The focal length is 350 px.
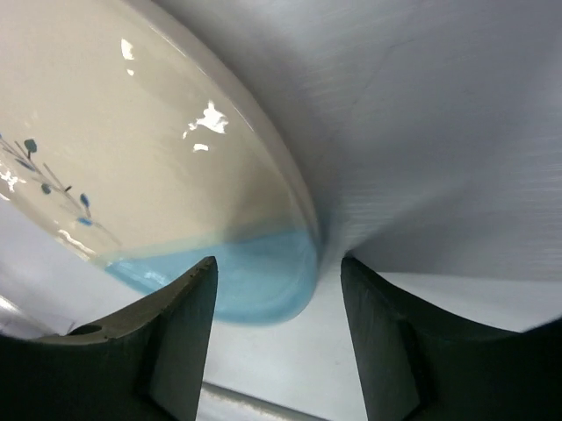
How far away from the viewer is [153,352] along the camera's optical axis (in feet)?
0.248

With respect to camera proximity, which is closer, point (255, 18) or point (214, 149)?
point (255, 18)

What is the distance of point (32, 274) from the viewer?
0.405m

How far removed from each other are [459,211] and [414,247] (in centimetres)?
2.3

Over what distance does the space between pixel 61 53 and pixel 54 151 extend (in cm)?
6.0

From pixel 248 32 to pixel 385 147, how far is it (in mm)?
47

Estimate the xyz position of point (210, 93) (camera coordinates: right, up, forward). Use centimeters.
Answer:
(-2.2, 3.5, 10.0)

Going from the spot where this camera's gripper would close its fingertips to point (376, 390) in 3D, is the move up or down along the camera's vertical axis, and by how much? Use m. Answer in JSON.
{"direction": "down", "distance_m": 0.029}

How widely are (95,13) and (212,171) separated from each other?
0.057 m

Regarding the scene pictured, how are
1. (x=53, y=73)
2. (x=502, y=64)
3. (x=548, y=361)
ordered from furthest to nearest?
(x=53, y=73), (x=502, y=64), (x=548, y=361)

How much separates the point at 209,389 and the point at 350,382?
313 millimetres

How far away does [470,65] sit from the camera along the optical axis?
0.074 m

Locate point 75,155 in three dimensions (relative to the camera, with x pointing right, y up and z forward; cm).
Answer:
(-9.4, 2.6, 15.3)

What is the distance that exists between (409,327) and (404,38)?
2.50 inches

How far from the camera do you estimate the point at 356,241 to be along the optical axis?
0.131 metres

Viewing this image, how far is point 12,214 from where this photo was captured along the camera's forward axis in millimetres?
268

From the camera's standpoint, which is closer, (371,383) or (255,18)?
(255,18)

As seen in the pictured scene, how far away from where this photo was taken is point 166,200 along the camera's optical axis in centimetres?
14.9

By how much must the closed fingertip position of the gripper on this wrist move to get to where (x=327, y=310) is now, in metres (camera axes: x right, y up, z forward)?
(0.024, -0.028, 0.031)

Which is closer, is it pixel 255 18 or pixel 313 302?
pixel 255 18

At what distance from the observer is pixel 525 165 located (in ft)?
0.278

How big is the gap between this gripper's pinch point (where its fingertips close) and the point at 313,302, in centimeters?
4.1

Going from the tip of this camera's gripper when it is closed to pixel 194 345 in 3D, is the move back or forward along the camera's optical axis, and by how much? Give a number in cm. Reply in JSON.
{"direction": "back", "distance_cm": 3.9}

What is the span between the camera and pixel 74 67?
11.5 cm

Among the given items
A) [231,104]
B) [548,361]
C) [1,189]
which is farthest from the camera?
[1,189]

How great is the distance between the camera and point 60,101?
13.1cm

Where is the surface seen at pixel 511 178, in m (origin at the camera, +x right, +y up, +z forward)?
(0.059, 0.009, 0.089)
